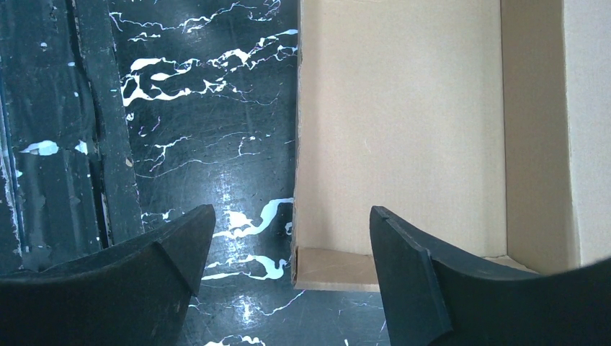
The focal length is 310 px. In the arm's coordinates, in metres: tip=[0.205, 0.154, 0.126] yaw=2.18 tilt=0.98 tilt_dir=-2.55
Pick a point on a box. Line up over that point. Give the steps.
Box: pixel (434, 131)
Where the gripper would land: (292, 212)
Offset right in the image ≈ 0.120 m
Offset up in the image ≈ 0.067 m
Image right, in the arm's axes = (cos(yaw), sin(yaw)) = (cos(2.18), sin(2.18)) = (-0.572, 0.820)
Image up, in the arm's axes = (-sin(yaw), cos(yaw)) = (-0.820, -0.572)
Move = offset right · image right + offset up · image up = 0.120 · (-0.572, 0.820) + 0.067 · (-0.820, -0.572) = (-0.124, 0.060) m
Target = tip + move = (0.205, 0.154) + (-0.124, 0.060) = (0.081, 0.214) m
Distance to move = √((-0.124)² + 0.060²) = 0.138 m
Lined up before the move (within 0.02 m)? 0.138 ≥ 0.02, so no
